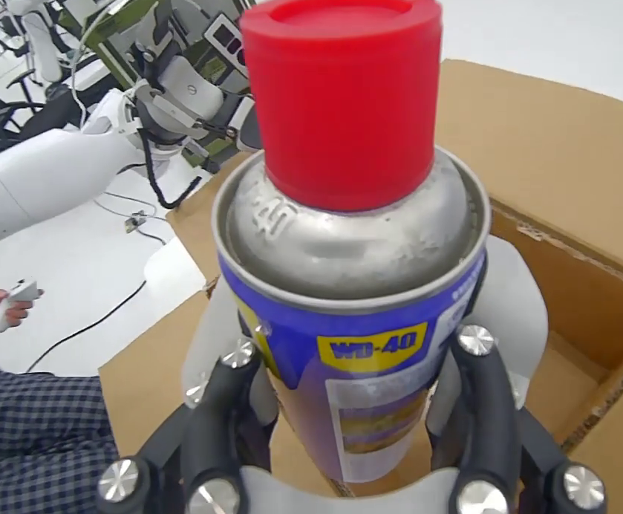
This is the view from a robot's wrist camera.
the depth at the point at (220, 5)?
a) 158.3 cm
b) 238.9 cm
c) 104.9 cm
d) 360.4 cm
a
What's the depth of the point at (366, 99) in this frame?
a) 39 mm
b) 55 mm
b
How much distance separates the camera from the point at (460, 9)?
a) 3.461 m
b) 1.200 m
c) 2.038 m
c
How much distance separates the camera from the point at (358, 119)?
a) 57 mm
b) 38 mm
a
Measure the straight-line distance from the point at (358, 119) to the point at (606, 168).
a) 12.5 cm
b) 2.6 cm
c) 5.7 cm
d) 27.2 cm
d
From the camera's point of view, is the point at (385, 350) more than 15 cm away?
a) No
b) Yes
a
